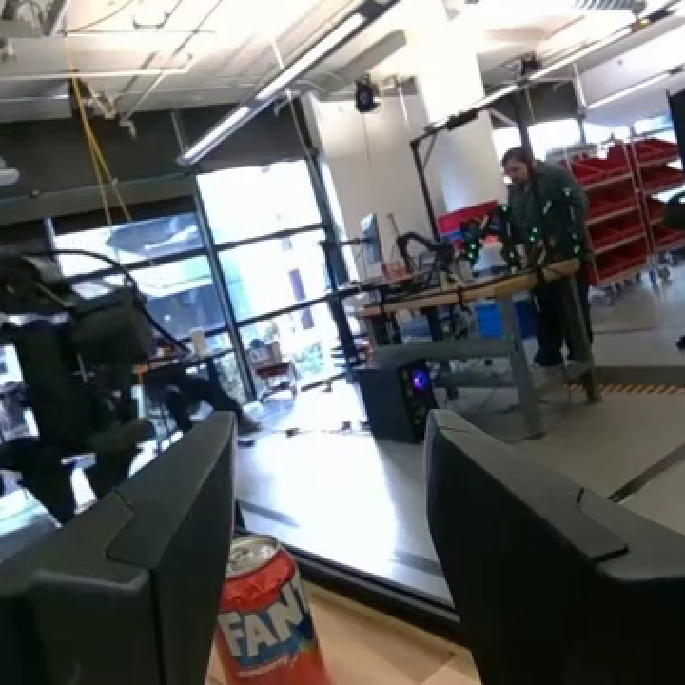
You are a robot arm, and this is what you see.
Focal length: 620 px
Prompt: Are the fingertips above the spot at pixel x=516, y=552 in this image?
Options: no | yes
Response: yes

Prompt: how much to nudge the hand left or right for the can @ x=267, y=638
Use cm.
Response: left by 2.0 cm

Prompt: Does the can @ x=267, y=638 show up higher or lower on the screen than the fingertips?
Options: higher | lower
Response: lower

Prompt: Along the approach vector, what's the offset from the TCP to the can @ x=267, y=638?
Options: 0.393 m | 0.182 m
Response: 0.182 m

